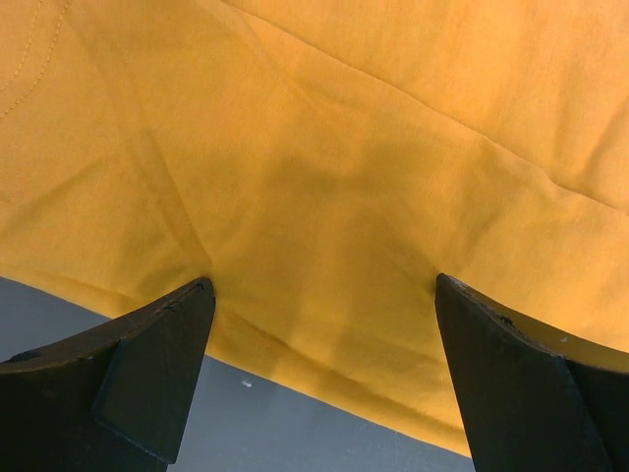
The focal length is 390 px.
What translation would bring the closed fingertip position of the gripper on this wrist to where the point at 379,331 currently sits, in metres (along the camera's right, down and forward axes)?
(0.023, 0.019, 0.006)

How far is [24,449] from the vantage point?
0.061 metres

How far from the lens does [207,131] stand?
146 millimetres

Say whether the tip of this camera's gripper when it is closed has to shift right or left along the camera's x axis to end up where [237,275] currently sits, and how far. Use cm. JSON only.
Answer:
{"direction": "left", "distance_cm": 3.3}

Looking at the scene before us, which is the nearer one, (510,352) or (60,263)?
(510,352)

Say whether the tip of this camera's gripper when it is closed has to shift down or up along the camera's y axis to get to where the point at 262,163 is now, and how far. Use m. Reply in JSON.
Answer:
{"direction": "up", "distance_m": 0.047}

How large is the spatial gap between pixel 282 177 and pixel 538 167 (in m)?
0.101

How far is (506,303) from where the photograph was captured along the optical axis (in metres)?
0.155

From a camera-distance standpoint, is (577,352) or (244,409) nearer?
(577,352)

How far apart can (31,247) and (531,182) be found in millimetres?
199

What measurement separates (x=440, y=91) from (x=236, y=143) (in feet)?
0.266

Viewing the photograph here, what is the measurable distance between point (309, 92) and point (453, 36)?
0.059 meters

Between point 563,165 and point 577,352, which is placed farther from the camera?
point 563,165

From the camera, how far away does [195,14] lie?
14.2 cm

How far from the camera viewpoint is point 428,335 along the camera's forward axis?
0.156 m

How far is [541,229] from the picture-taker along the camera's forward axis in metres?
0.152

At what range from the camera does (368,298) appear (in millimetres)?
154

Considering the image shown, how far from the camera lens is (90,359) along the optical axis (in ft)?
0.240

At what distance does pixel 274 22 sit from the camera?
14.3 centimetres

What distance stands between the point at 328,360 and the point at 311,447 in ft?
0.133

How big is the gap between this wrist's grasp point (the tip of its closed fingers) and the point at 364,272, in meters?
0.018

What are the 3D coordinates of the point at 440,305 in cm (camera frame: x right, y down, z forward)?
(4.5, 2.5, 14.1)

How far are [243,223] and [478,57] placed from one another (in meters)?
0.111

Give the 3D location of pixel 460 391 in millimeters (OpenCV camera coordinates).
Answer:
(45, 49, 121)

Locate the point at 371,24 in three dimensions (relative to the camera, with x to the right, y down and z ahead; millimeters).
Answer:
(20, -80, 144)
